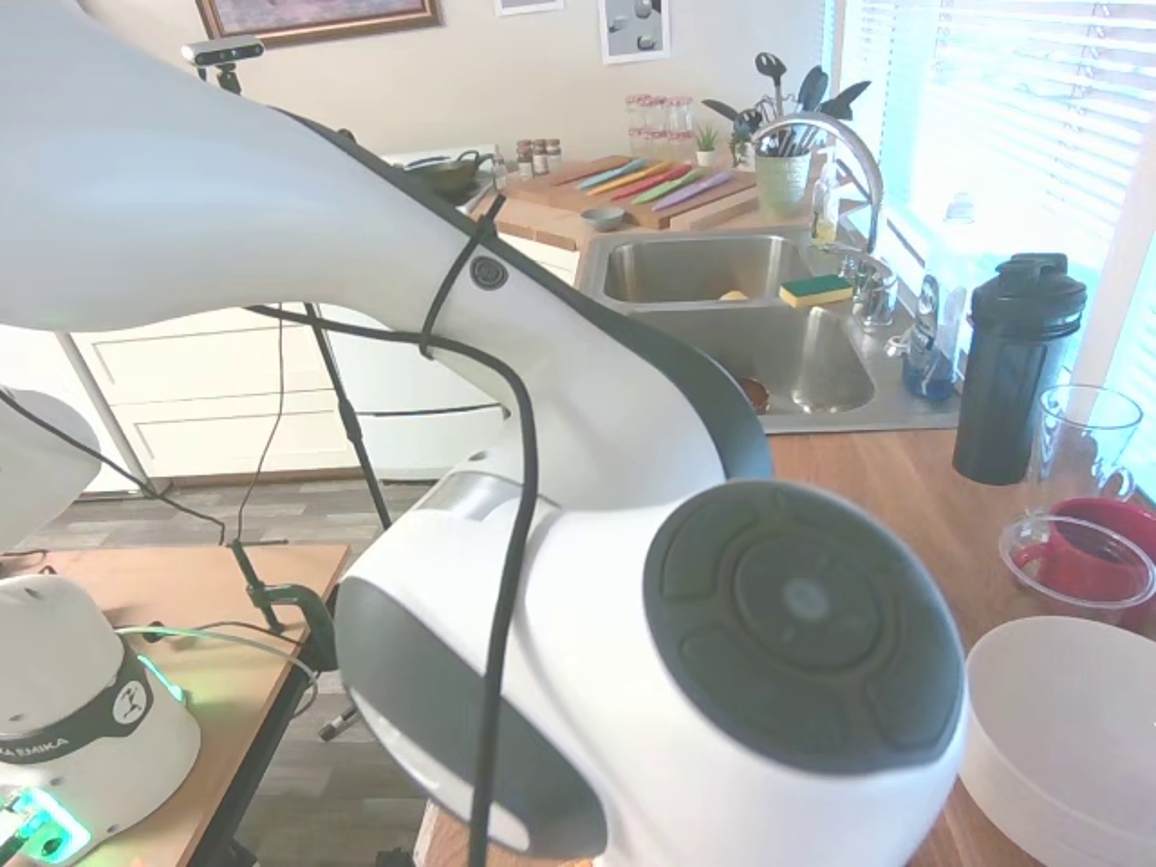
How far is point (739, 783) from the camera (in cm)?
13.4
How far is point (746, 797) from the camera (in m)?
0.135
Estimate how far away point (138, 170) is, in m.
0.221
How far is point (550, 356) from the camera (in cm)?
27.0
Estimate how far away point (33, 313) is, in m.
0.238
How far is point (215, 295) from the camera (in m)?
0.267
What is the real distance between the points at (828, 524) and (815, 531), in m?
0.004
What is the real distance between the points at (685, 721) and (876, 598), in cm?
4.9
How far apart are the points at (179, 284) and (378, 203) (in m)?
0.077
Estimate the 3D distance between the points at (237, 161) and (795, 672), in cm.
23.4
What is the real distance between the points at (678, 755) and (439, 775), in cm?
8.1
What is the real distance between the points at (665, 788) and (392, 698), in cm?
7.6
